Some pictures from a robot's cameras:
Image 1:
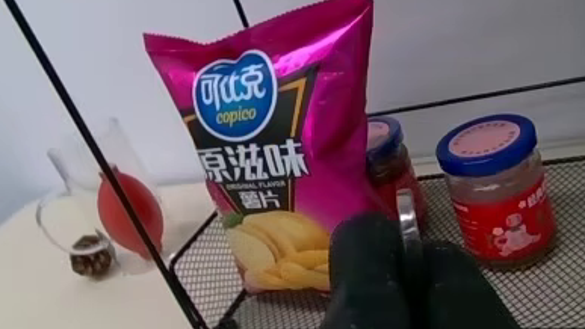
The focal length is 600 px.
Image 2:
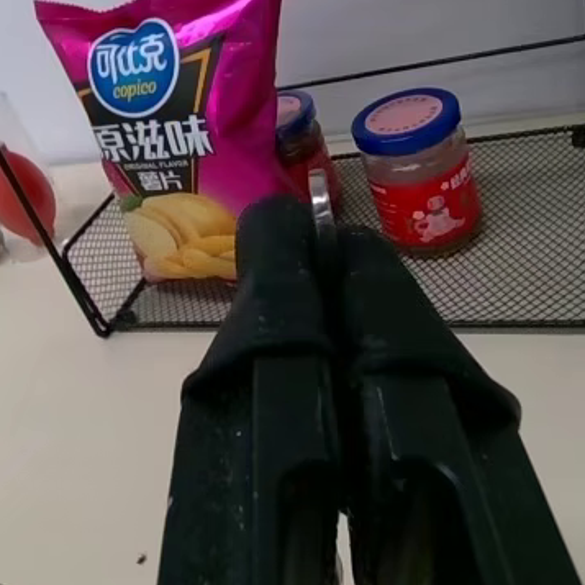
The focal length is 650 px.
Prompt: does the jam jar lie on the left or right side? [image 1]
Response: Right.

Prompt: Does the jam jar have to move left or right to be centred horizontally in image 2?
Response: Left.

